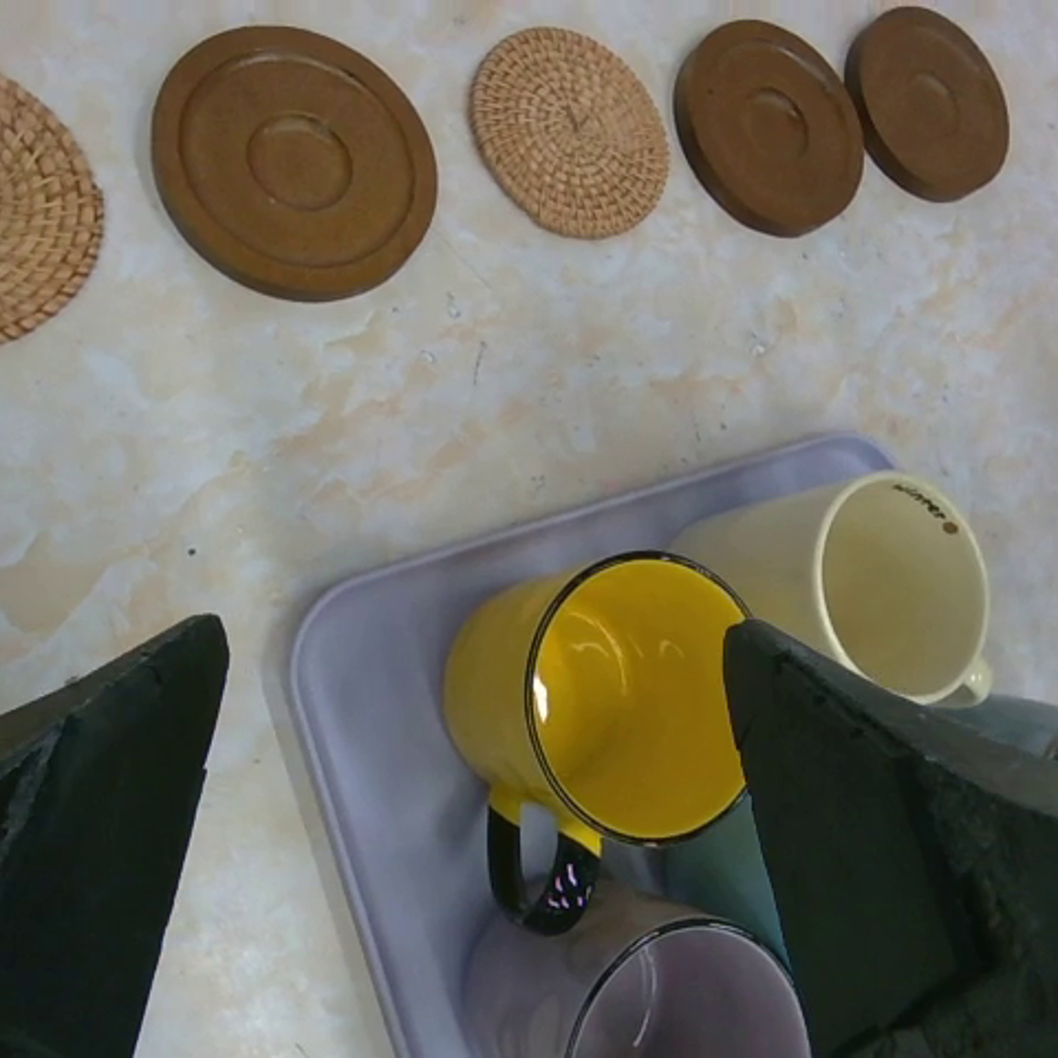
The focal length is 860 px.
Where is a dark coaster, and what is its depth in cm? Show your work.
Position in the image: (294, 155)
Edge pixels: (155, 164), (435, 164)
Apparent size = 435 - 155 = 280 px
True size: about 10.8 cm
Depth = focal length * true size / apparent size = 860 * 10.8 / 280 = 33.2 cm
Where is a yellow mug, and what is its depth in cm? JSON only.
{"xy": [583, 677], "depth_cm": 33.4}
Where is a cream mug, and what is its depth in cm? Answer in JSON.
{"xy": [867, 567], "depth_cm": 33.4}
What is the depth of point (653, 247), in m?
0.396
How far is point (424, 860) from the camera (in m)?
0.312
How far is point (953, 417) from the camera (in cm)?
45.2
